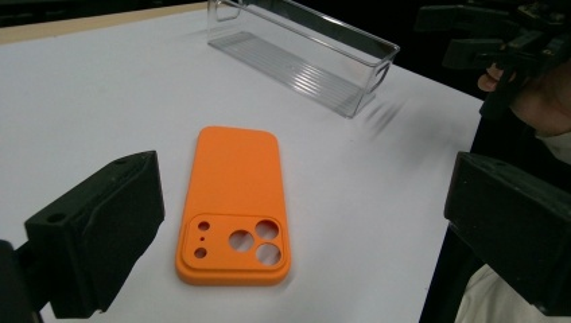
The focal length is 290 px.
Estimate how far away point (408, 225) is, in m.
0.256
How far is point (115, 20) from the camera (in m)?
0.478
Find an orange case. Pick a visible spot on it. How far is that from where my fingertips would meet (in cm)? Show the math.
Where the fingertips would meet: at (311, 166), depth ≈ 11.2 cm
Orange case: at (232, 249), depth ≈ 19.1 cm
Forward = object depth - fingertip depth = 19.1 - 11.2 = 7.9 cm
Right of the fingertips ≈ -4.5 cm
Down from the fingertips ≈ 5.6 cm
Total distance = sqrt(forward^2 + right^2 + down^2) = sqrt(7.9^2 + (-4.5)^2 + 5.6^2) = 10.7 cm
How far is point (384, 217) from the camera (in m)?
0.258
